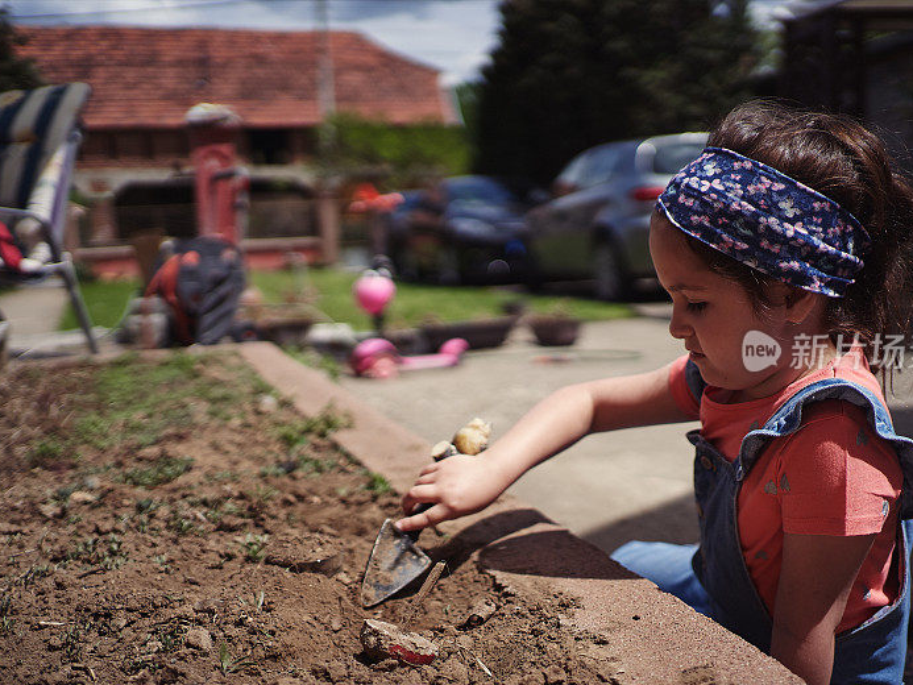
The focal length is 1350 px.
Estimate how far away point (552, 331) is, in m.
4.705
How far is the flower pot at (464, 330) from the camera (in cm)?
451.9
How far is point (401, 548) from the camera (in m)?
0.860
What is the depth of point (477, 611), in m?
0.814
